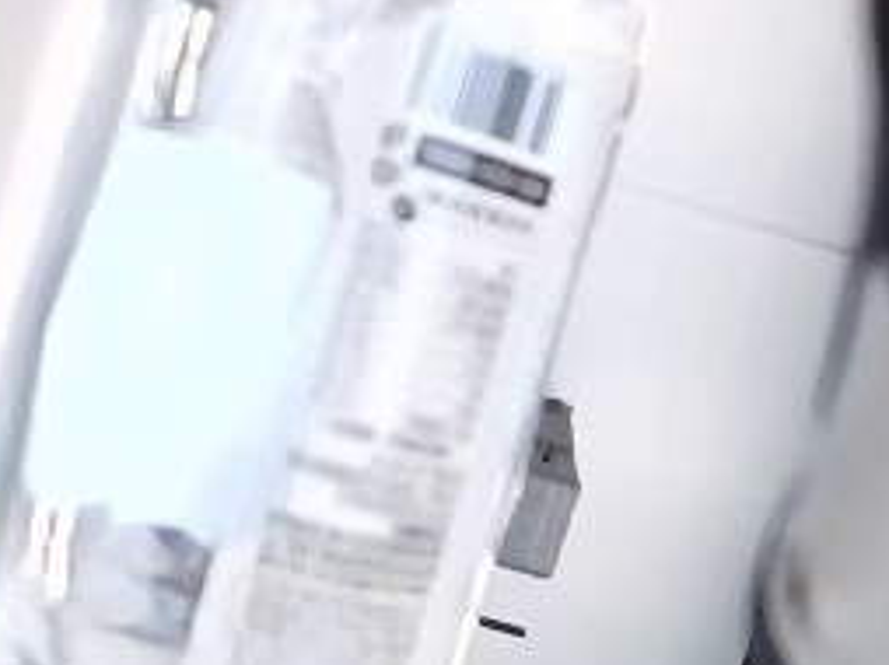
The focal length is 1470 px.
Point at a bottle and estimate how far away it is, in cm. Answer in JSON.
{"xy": [316, 288], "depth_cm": 14.6}
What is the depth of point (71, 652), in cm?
14.3
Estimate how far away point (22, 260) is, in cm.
14.9
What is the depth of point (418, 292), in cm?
15.0
